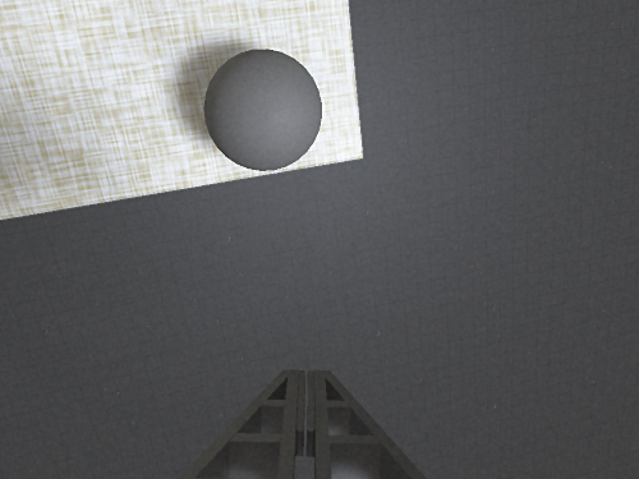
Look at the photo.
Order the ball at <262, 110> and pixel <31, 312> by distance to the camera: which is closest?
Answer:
the ball at <262, 110>
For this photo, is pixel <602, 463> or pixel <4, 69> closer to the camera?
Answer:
pixel <4, 69>
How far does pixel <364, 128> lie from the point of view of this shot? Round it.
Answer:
around 1.19m
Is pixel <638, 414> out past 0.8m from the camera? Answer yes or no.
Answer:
yes
